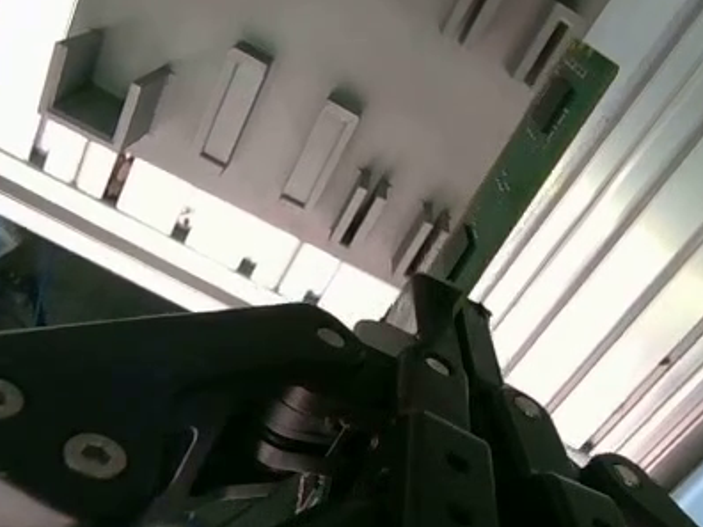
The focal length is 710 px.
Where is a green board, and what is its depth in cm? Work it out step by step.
Position in the image: (583, 75)
Endpoints: (448, 279), (598, 53)
Apparent size = √((598 − 448)² + (279 − 53)²) = 271 px
Physical size ≈ 5.9 cm
Depth = focal length × physical size / apparent size = 710 × 5.9 / 271 = 15.5 cm
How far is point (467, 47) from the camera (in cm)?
31.8
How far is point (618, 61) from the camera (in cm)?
32.8
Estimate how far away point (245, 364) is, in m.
0.098
